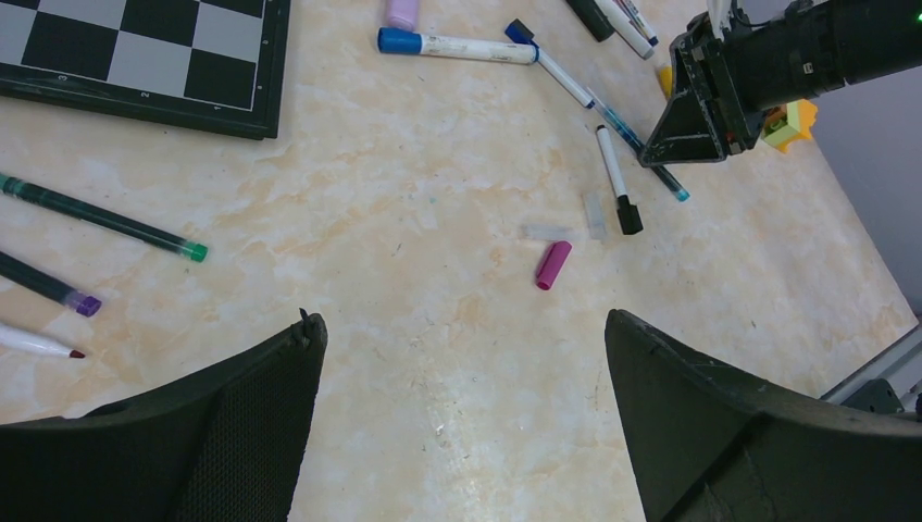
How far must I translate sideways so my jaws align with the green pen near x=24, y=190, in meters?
0.218 to the left

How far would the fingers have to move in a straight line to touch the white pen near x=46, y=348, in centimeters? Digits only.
20.4

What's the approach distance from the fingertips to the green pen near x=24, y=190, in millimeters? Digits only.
92

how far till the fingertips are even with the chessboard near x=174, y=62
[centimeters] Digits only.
17.8

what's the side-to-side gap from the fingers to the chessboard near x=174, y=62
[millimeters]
169 to the left

